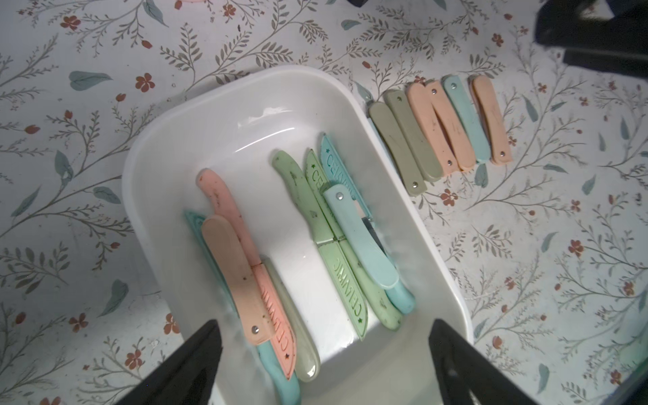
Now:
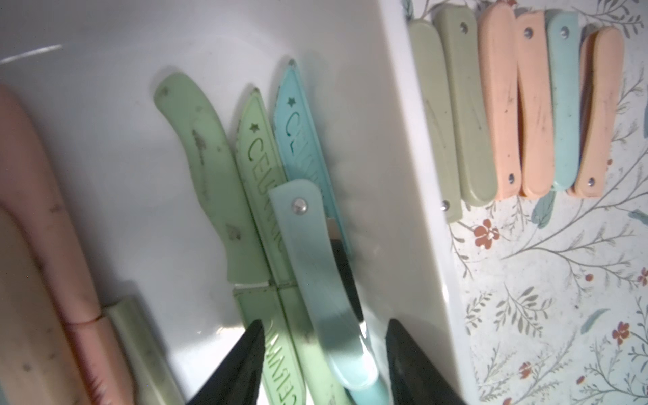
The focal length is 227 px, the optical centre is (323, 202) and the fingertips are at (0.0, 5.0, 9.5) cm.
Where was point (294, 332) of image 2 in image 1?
[351, 265]
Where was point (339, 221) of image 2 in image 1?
[363, 204]
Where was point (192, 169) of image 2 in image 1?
[290, 189]
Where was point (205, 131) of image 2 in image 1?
[295, 171]
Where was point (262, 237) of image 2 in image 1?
[326, 215]
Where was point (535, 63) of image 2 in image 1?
[443, 104]
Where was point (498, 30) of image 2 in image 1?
[417, 94]
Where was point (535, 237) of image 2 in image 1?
[482, 193]
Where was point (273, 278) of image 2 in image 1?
[335, 236]
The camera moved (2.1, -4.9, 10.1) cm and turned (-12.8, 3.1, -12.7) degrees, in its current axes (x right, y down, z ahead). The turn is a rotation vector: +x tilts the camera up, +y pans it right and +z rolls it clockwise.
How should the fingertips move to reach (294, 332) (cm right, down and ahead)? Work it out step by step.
In image 1: (351, 265)
Lens distortion: small
Without the rotation = (351, 265) rotated by (12.8, -3.1, 12.7) degrees = (329, 216)
Shift in y = 216 - 332 = -116 px
Pixels from centre = 216 - 202 = 14 px
Depth = (focal length * move down - pixels from centre * move ahead) / shift = (227 * (-4.9) - 14 * 10.1) / (-116) = (-1112.3 - 141.4) / (-116) = -1253.7 / (-116) = 10.8 cm
Right of the camera: about -1.4 cm
Down from the camera: about 5.8 cm
Offset = (right, down, depth) - fingertips = (-1.4, 5.8, 10.8) - (0.0, 5.0, 9.5) = (-1.4, 0.8, 1.3) cm
Would closing now pinch that exact spot? maybe
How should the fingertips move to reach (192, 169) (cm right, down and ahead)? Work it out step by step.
In image 1: (290, 189)
Lens distortion: small
Without the rotation = (290, 189) rotated by (12.8, -3.1, 12.7) degrees = (285, 128)
Shift in x = 285 - 192 = 93 px
Pixels from centre = 285 - 323 = -38 px
Depth = (focal length * move right - pixels from centre * move ahead) / shift = (227 * 2.1 - (-38) * 10.1) / 93 = (476.7 - (-383.8)) / 93 = 860.5 / 93 = 9.3 cm
Right of the camera = (x - centre x) * depth / focal length = (192 - 323) * 9.3 / 227 = -5.4 cm
Down from the camera = (y - centre y) * depth / focal length = (169 - 202) * 9.3 / 227 = -1.4 cm
Offset = (right, down, depth) - fingertips = (-5.4, -1.4, 9.3) - (0.0, 5.0, 9.5) = (-5.4, -6.4, -0.2) cm
Would closing now pinch that exact spot? no
